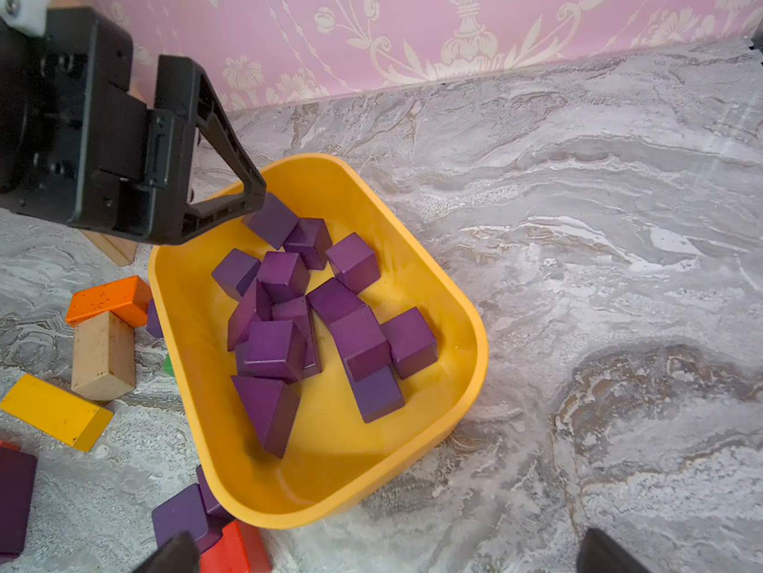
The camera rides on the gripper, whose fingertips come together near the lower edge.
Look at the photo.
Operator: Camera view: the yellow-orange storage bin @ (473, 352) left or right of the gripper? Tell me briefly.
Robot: Hmm, right.
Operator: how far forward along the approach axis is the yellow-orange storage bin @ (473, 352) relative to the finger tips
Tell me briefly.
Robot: The yellow-orange storage bin @ (473, 352) is 122 mm ahead.
